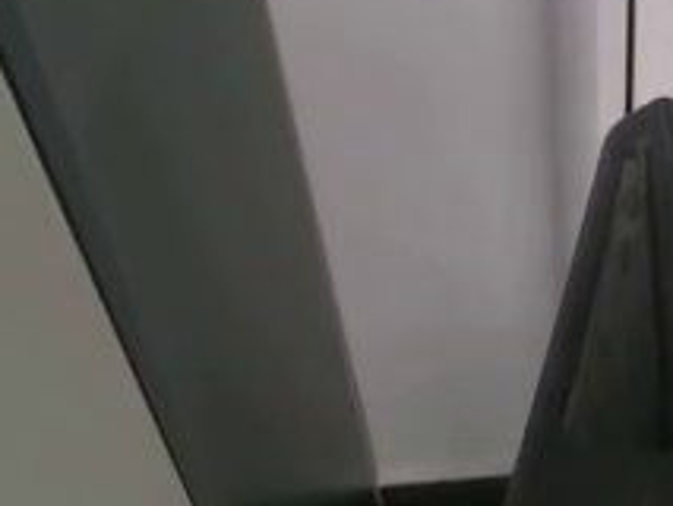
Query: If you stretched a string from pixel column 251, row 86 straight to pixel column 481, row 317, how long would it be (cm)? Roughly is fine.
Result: roughly 29 centimetres
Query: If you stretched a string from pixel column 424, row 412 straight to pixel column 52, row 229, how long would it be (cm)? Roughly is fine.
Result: roughly 52 centimetres
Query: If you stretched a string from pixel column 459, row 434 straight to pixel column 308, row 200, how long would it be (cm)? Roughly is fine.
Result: roughly 28 centimetres
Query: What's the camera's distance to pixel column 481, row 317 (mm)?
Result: That's 801 millimetres.
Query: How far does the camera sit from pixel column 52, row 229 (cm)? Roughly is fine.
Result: The depth is 42 centimetres.
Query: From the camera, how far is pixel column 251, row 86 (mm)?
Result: I'd estimate 609 millimetres.
